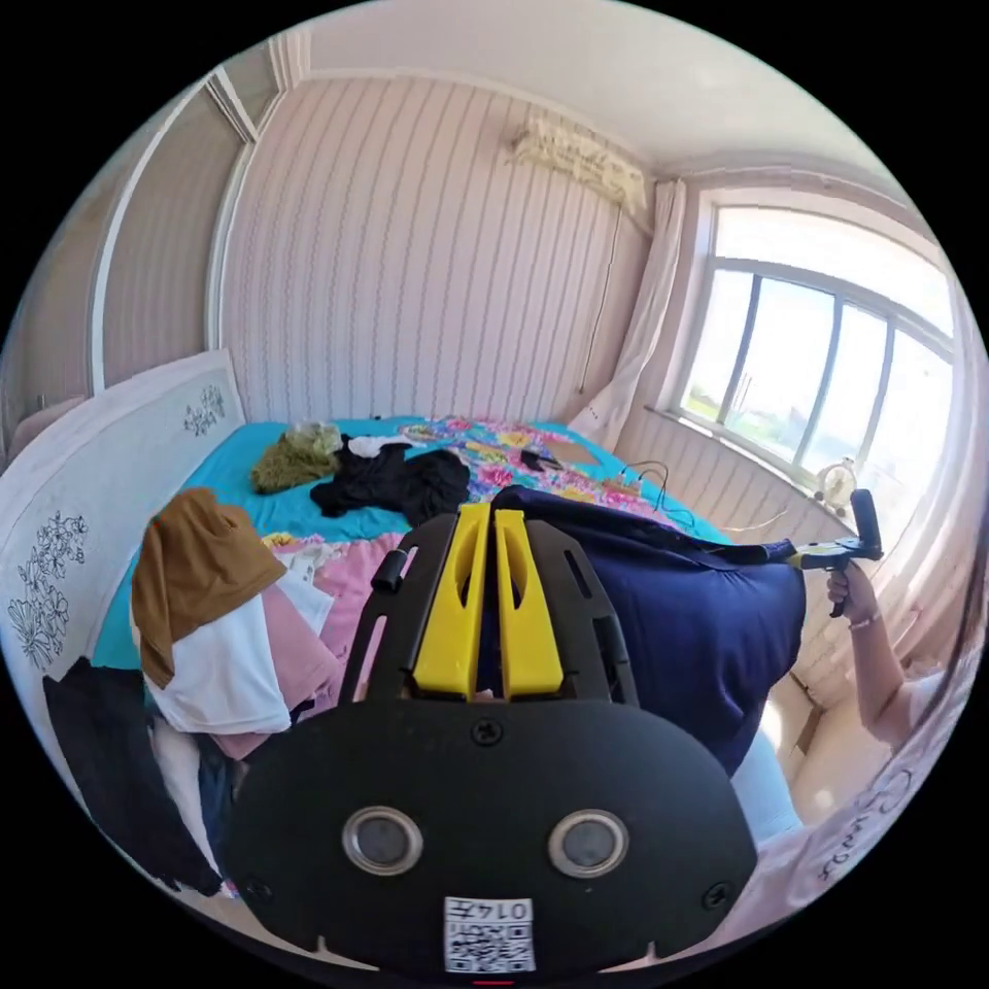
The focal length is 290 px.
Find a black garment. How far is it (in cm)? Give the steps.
Location: (428, 485)
Opposite edges: (333, 476), (467, 491)
Span in pixels = √((467 - 333)² + (491 - 476)²) = 135 px
Real span ≈ 43.6 cm
Distance = focal length · real span / span in pixels = 290 · 43.6 / 135 = 93.7 cm
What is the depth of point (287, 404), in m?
1.198
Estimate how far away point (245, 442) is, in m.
0.967
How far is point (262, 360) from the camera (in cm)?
103.9
